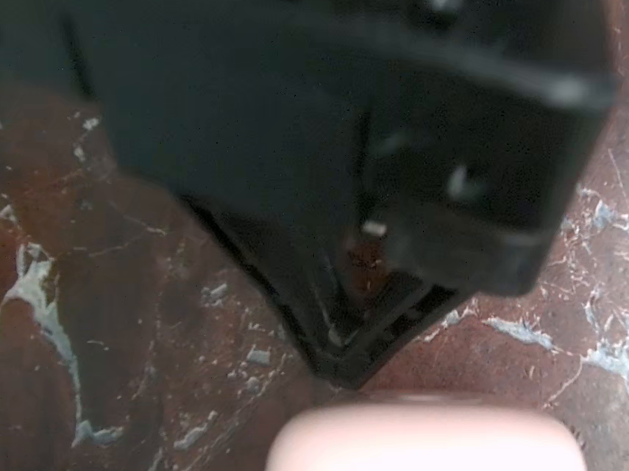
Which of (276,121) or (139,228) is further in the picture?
(139,228)

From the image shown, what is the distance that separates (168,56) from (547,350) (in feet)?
0.434

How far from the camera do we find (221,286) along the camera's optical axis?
0.168 m

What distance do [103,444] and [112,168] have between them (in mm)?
84

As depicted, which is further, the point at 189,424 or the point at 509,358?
the point at 189,424

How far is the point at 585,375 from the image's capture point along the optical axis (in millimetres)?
134

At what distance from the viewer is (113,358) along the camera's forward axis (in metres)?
0.172

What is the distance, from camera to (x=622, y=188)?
14.3 centimetres

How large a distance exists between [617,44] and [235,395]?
16.4 centimetres

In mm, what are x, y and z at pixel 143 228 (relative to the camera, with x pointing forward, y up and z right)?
(179, 1, -53)

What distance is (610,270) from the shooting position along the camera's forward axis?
0.139 m

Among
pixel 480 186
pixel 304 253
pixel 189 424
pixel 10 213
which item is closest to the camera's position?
pixel 480 186

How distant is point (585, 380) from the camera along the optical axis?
0.440ft

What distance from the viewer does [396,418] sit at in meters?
0.076

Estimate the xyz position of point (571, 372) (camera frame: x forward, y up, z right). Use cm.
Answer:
(13.6, -3.9, 7.9)

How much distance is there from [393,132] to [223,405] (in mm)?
136

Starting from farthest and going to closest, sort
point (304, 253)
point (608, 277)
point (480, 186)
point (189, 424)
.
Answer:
1. point (189, 424)
2. point (608, 277)
3. point (304, 253)
4. point (480, 186)

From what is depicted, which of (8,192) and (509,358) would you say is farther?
(8,192)

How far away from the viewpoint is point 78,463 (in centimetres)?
16.7

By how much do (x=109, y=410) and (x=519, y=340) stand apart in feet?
0.429

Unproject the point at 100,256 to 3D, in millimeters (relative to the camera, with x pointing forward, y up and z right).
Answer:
(180, -8, -67)

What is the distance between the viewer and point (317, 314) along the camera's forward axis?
0.397 feet
